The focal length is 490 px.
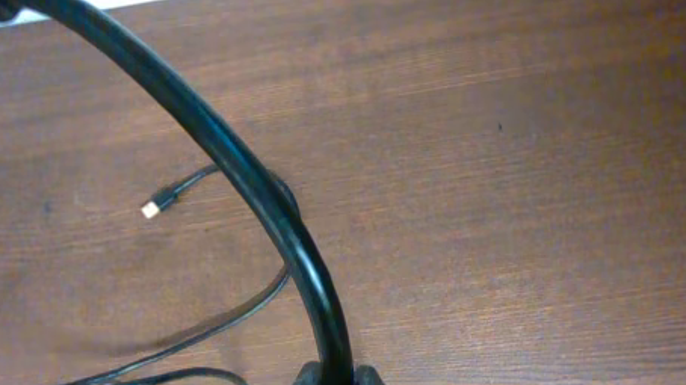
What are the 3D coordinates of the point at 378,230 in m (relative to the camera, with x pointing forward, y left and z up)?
(0.427, -0.031, -0.033)

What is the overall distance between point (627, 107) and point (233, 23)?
1.254 ft

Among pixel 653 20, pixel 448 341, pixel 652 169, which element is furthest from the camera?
pixel 653 20

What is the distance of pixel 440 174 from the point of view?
438 mm

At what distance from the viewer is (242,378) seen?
40.0 centimetres

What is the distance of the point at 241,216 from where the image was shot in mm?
438

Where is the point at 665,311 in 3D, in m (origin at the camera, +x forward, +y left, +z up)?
(0.394, -0.265, -0.098)

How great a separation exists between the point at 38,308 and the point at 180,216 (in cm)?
14.7

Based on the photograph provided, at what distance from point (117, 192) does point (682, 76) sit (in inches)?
20.91

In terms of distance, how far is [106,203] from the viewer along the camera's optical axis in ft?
1.475

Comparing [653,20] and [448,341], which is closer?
[448,341]

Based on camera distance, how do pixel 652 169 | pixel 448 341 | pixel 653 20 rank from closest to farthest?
pixel 448 341
pixel 652 169
pixel 653 20

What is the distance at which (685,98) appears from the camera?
44.3 cm

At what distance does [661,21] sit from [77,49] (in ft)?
1.871

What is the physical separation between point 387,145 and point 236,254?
16.6 cm

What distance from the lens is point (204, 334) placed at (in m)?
0.412

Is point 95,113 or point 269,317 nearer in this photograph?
point 269,317

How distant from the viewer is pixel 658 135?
1.430ft

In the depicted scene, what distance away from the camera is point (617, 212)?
1.374 feet

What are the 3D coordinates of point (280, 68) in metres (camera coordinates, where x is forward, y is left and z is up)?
(0.477, 0.060, 0.119)

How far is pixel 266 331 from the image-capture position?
41.0cm

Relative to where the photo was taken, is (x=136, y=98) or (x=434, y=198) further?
(x=136, y=98)

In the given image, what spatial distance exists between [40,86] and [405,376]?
0.443 meters
